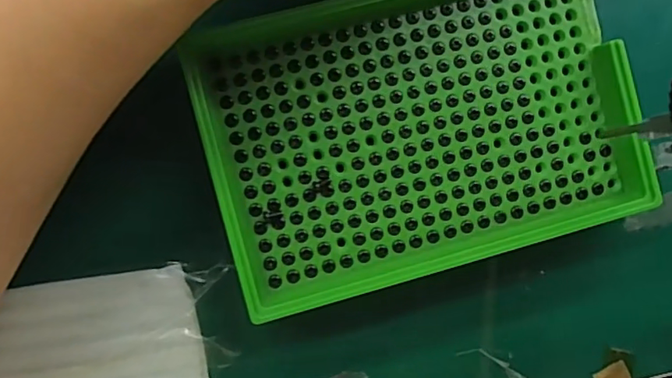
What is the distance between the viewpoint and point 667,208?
7.78 inches

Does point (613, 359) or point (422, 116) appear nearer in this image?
point (422, 116)

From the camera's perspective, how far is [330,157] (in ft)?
0.58

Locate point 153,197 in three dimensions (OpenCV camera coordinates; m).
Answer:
(-0.062, 0.003, 0.185)

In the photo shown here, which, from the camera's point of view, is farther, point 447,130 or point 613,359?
point 613,359

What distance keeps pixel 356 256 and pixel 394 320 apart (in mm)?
33

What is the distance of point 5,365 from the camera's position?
0.18 metres

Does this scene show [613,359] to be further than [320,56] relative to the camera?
Yes

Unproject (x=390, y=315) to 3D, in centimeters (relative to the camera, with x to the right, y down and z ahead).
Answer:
(2.0, 4.5, 19.3)

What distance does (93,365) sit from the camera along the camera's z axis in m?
0.18

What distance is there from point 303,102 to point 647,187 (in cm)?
11.7

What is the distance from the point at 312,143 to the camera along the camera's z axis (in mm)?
175

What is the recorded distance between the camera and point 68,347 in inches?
7.11

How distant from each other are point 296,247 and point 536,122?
0.09 m

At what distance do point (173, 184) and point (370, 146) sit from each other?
7.0 centimetres

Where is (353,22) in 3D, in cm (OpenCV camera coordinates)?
(0.6, -5.5, 17.4)

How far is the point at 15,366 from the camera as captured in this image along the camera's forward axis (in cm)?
17.7

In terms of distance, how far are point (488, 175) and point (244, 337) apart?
0.332 ft

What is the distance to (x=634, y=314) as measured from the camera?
19.8cm

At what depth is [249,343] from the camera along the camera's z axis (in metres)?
0.19

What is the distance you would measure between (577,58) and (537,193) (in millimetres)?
49
